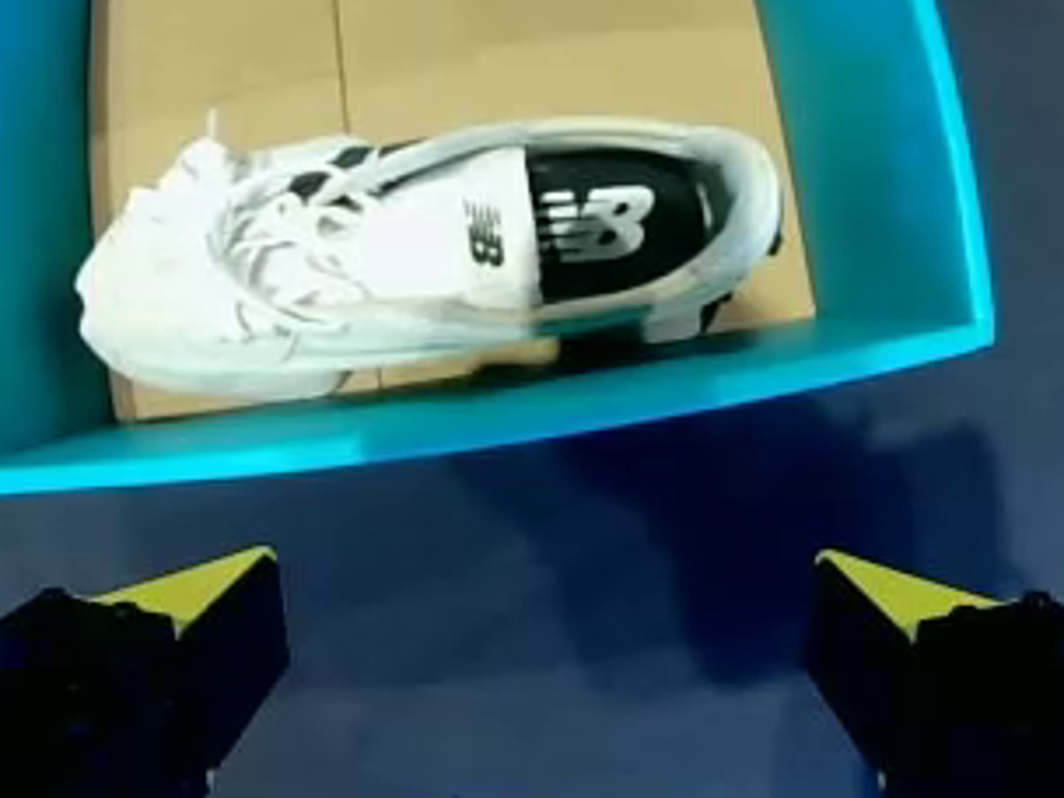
1. The shoe at pixel (295, 267) — how wide is it in reality? (Unit: centimetres) Answer in JSON.
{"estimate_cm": 7.3}
2. What gripper opening do I need for the tongue at pixel (449, 232)? (Unit: centimetres) Answer in JSON.
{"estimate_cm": 4.4}
3. depth of the shoe at pixel (295, 267)
(Unit: centimetres) Answer in JSON.
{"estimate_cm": 24.6}
